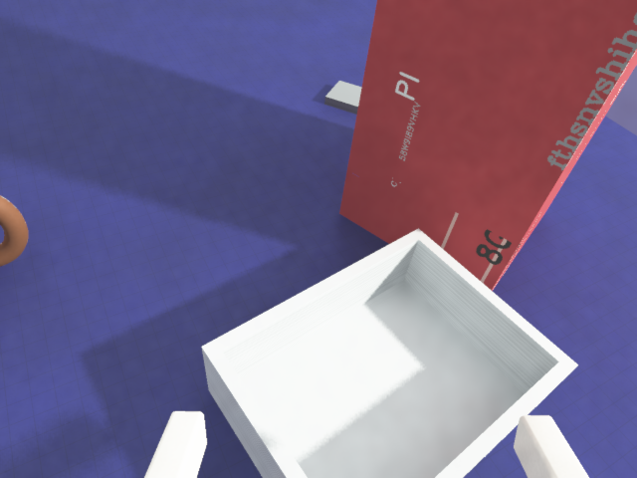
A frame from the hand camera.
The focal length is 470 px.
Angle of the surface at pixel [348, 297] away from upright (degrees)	0°
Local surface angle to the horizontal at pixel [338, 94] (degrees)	0°
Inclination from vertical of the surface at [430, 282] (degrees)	0°
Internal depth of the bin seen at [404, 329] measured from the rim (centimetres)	3.4 cm
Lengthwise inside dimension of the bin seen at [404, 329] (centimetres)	11.6 cm
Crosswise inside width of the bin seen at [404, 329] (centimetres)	8.5 cm
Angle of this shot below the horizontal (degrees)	46°
